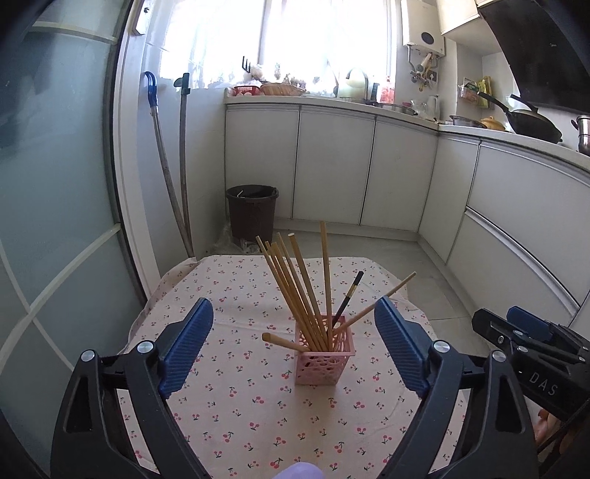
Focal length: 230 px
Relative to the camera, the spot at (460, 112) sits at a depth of 108.5cm.
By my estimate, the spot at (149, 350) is 6.5cm from the camera.
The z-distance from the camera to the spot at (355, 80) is 124.5cm.
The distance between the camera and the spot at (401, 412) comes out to 24.7cm.
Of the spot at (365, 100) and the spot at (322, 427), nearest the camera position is the spot at (322, 427).
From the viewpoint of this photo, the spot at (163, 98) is 51.3cm away.
